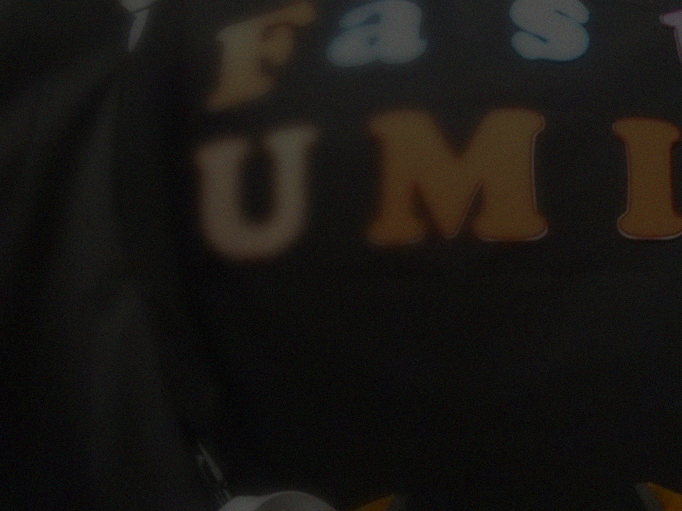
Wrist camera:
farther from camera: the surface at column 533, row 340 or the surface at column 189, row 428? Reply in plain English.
The surface at column 189, row 428 sits farther back.
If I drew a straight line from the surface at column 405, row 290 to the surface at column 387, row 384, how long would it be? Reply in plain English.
roughly 252 mm
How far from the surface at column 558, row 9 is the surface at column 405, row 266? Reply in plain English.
852 mm or so.
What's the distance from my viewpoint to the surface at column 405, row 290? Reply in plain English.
That's 989 mm.
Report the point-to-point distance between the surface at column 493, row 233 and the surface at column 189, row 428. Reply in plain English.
984 mm
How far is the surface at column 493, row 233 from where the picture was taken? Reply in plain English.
About 931 mm.
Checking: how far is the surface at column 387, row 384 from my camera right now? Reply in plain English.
1012 mm or so.
